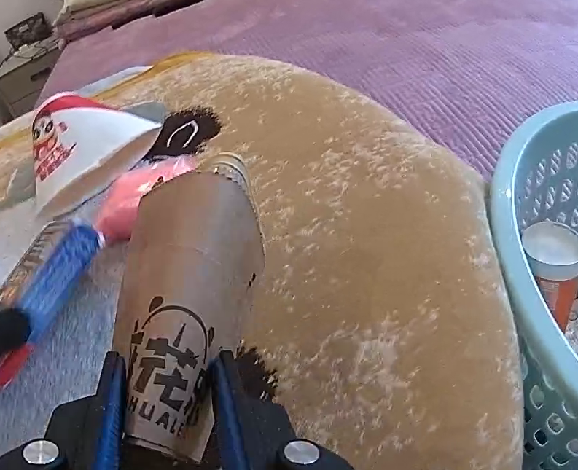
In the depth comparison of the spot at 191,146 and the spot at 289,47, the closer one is the spot at 191,146.
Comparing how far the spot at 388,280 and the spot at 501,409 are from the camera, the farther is the spot at 388,280.
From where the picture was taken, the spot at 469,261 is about 18.4cm away.
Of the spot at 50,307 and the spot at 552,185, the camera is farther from the spot at 552,185.
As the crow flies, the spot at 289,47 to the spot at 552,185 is 64.0cm.
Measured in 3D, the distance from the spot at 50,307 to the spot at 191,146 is 14.3cm.
